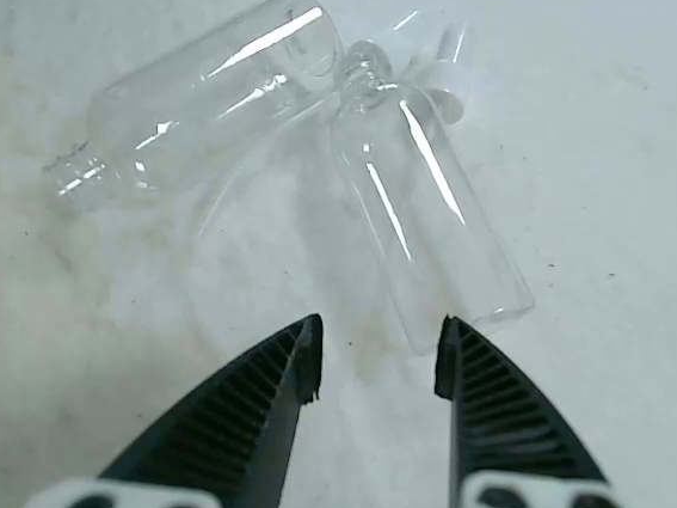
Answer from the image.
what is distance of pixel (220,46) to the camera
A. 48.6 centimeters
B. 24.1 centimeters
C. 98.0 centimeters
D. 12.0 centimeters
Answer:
B.
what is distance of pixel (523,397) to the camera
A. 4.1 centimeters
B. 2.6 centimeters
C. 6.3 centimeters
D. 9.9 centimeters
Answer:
D.
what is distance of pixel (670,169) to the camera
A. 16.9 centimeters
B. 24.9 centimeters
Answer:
B.
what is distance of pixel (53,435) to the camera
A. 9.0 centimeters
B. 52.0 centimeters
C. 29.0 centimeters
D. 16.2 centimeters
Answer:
D.
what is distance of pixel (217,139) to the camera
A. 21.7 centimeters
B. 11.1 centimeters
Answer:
A.
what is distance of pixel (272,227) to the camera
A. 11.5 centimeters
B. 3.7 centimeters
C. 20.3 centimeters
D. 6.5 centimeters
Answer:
C.
